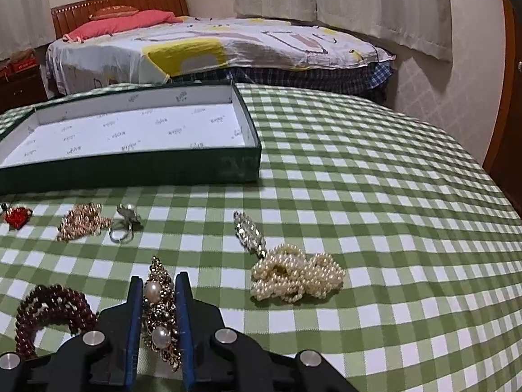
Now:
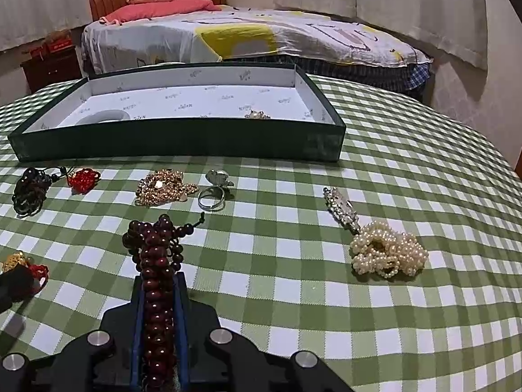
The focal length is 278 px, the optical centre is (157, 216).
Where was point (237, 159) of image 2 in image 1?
[155, 188]
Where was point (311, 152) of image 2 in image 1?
[228, 176]
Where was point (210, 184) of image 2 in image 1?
[122, 216]
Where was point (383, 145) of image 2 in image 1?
[316, 157]
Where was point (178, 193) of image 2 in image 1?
[93, 227]
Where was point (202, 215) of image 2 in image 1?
[111, 248]
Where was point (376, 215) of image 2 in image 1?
[291, 235]
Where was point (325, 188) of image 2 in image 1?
[235, 212]
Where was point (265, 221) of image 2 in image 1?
[168, 251]
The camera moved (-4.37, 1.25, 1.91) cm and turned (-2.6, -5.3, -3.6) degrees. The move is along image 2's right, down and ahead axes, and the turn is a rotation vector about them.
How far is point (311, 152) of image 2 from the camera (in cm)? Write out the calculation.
In image 1: (228, 176)
Lens distortion: too large to triangulate
Depth by eye ≈ 19.2 cm
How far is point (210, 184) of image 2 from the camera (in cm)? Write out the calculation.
In image 1: (122, 216)
Lens distortion: small
Without the rotation = (122, 216) rotated by (2.6, 5.3, 3.6) degrees = (148, 202)
Disparity in x = 148 − 210 = -62 px
Pixels from centre = 148 − 157 = -9 px
Depth = (focal length × move right − pixels from centre × move ahead) ÷ disparity = (278 × (-4.37) − (-9) × 1.91) ÷ (-62) = (-1214.86 − (-17.19)) ÷ (-62) = -1197.67 ÷ (-62) = 19.3 cm
